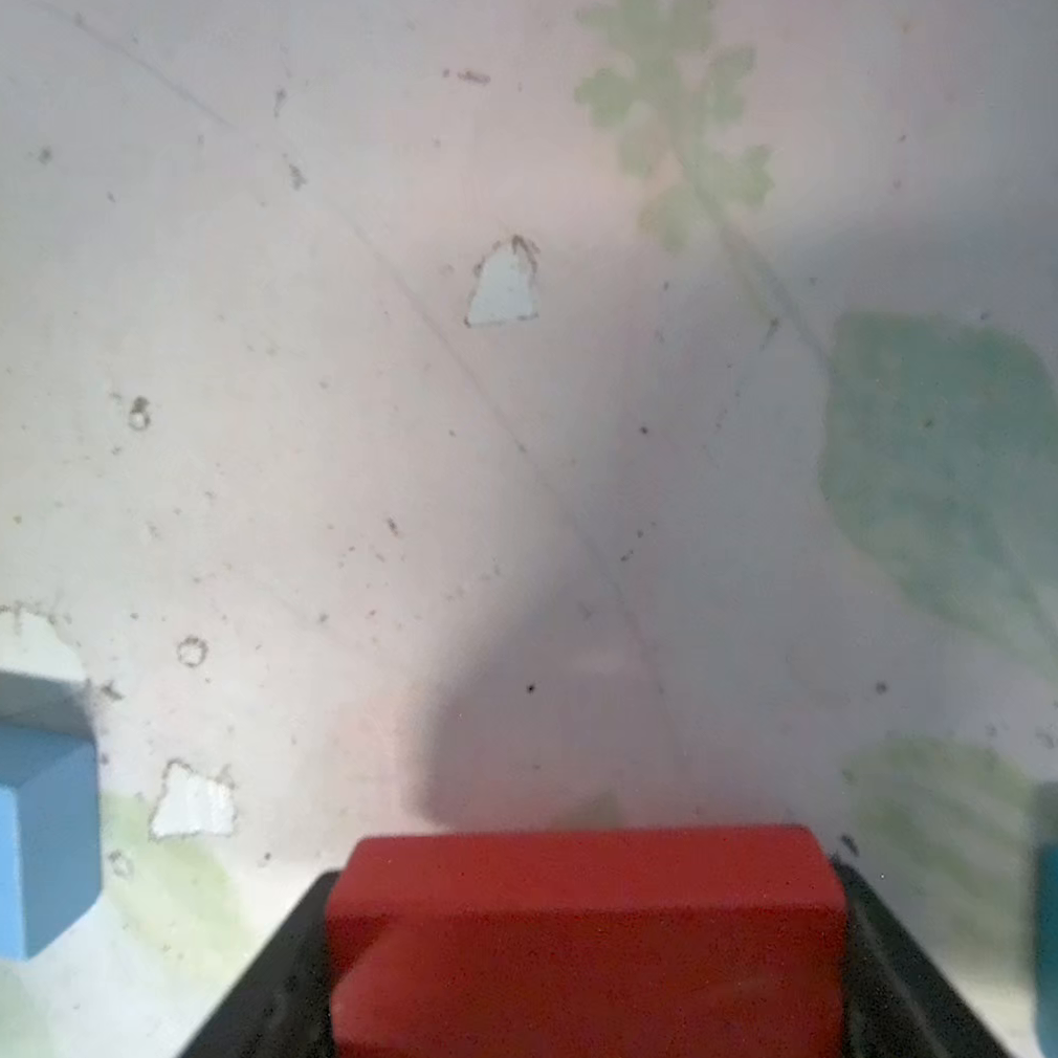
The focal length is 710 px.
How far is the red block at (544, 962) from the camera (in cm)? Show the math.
Real size ≈ 5.8 cm
Endpoints: (333, 962), (841, 962)
Size in the image = 841 - 333 = 508 px
Distance = focal length * real size / size in the image = 710 * 5.8 / 508 = 8.1 cm
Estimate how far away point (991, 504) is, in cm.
9.1
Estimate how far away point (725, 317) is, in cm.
9.3
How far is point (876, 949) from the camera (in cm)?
7.6
